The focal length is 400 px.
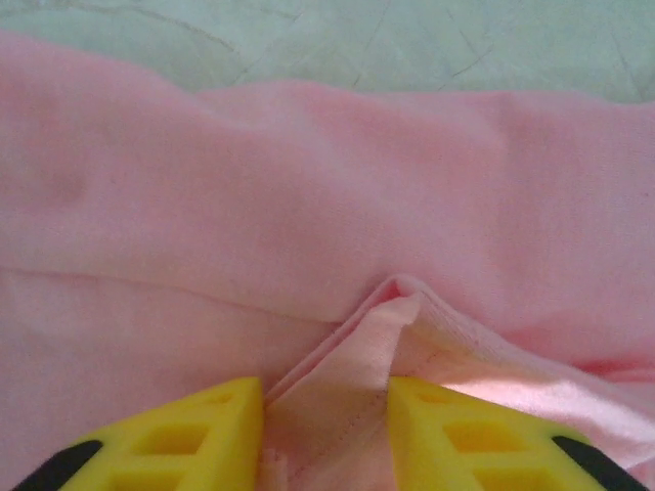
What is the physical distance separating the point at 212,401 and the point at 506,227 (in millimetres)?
80

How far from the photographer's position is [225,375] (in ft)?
0.30

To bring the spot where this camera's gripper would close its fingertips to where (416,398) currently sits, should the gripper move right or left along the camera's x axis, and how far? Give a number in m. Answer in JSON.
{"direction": "right", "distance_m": 0.018}

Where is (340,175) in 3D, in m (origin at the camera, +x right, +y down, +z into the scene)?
(0.004, -0.016, 0.092)

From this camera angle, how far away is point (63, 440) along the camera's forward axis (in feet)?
0.30

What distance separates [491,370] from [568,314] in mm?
29

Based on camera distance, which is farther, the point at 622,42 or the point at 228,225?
the point at 622,42

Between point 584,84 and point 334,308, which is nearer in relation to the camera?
point 334,308

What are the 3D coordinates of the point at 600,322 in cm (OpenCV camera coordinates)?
(7.0, 1.9, 10.0)

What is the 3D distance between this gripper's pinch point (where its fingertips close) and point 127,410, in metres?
0.05

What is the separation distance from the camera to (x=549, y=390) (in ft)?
0.29

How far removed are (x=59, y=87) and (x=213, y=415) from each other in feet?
0.25

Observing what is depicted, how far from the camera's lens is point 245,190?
0.09 m

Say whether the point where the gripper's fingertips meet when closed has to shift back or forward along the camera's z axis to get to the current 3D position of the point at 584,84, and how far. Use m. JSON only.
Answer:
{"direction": "forward", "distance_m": 0.022}

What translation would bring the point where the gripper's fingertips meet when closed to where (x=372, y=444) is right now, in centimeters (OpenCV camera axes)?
(1.1, 0.9, -0.3)

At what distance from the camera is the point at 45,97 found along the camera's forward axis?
85 millimetres

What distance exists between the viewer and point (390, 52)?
10.7 centimetres

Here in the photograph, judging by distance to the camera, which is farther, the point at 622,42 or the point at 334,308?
the point at 622,42

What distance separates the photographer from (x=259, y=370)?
9.0 cm

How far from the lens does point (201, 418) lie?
0.233 ft

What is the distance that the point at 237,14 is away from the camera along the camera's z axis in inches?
3.97

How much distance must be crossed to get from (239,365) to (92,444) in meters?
0.03

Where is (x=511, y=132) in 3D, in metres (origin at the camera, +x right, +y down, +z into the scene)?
(0.051, -0.031, 0.107)

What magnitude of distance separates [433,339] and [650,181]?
0.256ft

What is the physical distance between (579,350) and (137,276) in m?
0.11
